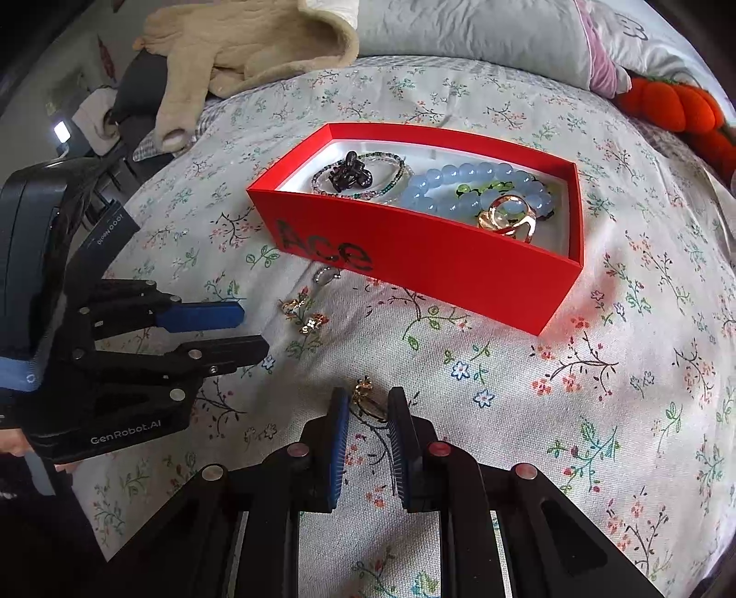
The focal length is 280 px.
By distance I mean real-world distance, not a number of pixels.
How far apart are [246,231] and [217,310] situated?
8.9cm

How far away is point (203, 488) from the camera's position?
0.057m

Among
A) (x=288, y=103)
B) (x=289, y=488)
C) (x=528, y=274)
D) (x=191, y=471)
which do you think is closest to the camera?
(x=289, y=488)

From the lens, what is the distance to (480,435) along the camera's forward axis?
114 millimetres

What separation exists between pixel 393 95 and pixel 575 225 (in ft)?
1.191

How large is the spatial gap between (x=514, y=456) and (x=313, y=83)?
1.844ft

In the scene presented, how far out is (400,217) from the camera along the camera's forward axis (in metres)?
0.112

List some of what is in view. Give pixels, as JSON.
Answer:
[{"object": "silver ring", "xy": [325, 274]}, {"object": "beige blanket", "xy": [239, 41]}, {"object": "orange plush", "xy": [680, 110]}, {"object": "gold ring", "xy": [366, 396]}]

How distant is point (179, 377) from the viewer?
99 millimetres

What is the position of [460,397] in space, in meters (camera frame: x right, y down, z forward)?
(0.042, 0.034, 0.125)

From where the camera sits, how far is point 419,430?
89 millimetres

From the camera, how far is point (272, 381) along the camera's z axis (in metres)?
0.147

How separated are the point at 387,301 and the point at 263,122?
492 millimetres

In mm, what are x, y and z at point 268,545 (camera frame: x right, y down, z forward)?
(-21, 47, 44)

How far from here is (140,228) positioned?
0.904 ft

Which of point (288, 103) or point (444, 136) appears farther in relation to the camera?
point (288, 103)

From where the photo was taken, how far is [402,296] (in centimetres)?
15.4
